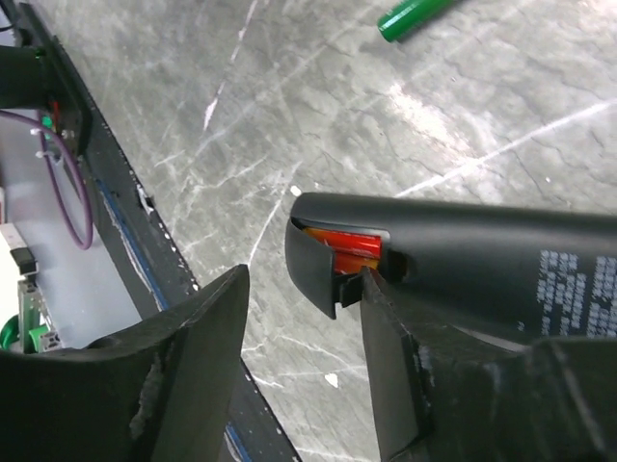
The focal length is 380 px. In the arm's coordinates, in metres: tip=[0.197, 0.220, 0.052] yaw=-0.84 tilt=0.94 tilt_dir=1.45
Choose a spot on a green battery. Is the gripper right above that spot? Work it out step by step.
Green battery: pixel (406, 19)
Going straight down, the gripper lands at: (321, 269)
Gap right in the image ≈ 0.022 m
Gap up in the image ≈ 0.095 m
Image right, in the arm's axes = (cos(yaw), sin(yaw)) = (cos(-0.84), sin(-0.84)) = (0.667, -0.745)
Image up, in the arm's axes = (-sin(yaw), cos(yaw)) = (0.745, 0.667)
Move = gap right × image right + gap up × image up = 0.022 × (0.667, -0.745) + 0.095 × (0.745, 0.667) = (0.085, 0.047) m
Goal = tip + move = (0.197, 0.220) + (0.085, 0.047) = (0.282, 0.267) m
Distance to move = √(0.085² + 0.047²) = 0.097 m
Lined up (within 0.02 m)? 0.097 ≥ 0.02, so no
